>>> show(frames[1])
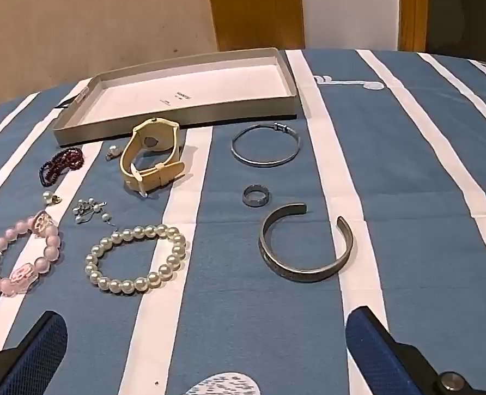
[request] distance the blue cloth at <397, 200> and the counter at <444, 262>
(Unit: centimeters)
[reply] Around 6.9 cm.
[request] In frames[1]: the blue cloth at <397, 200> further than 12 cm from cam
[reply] Yep.
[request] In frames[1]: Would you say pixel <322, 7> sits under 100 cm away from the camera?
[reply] Yep.
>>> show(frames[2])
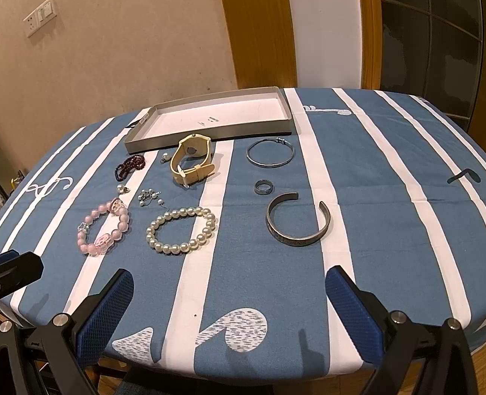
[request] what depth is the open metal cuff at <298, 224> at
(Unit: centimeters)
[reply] Around 23.4 cm.
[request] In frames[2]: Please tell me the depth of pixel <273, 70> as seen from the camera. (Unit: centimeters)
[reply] Around 54.6 cm.
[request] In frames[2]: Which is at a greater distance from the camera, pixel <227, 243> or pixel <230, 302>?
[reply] Pixel <227, 243>.
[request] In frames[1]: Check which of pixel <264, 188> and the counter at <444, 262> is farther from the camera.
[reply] Pixel <264, 188>.
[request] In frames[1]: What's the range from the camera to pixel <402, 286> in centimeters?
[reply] Around 20.4 cm.
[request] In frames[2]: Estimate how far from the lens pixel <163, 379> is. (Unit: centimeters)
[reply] Around 27.7 cm.
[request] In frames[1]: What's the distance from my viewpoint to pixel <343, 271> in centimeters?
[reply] Around 21.9 cm.
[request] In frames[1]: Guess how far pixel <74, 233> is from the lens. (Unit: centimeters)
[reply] Around 26.7 cm.
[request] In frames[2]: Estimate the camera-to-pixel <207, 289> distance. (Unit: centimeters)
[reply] Around 19.2 cm.
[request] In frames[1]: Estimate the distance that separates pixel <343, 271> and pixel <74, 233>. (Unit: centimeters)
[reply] Around 22.2 cm.
